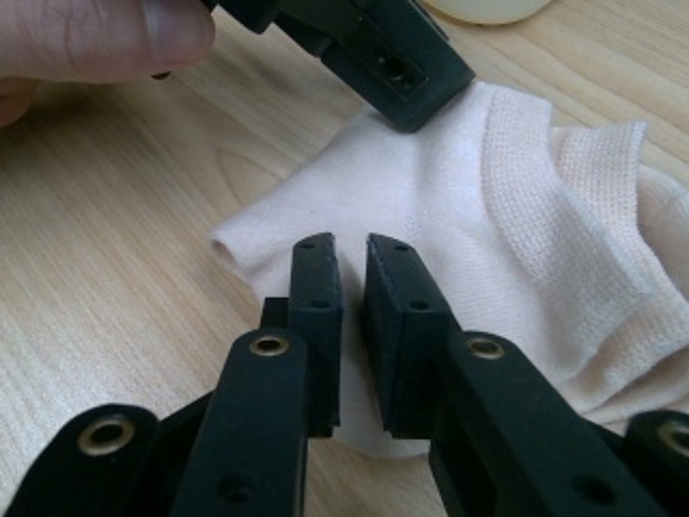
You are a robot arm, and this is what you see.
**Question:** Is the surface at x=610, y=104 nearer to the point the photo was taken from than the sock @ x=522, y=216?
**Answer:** nope

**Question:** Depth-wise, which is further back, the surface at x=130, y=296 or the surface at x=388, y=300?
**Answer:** the surface at x=130, y=296

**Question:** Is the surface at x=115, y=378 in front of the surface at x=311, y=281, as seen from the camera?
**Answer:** nope

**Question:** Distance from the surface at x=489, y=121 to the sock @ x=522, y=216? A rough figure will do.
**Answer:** 3cm

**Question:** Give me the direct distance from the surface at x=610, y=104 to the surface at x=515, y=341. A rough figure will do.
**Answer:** 10cm

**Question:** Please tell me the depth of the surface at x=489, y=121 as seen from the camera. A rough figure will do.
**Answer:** 12cm

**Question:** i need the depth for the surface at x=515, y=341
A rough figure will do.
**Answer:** 9cm

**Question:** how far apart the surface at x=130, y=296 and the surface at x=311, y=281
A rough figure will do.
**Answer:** 6cm

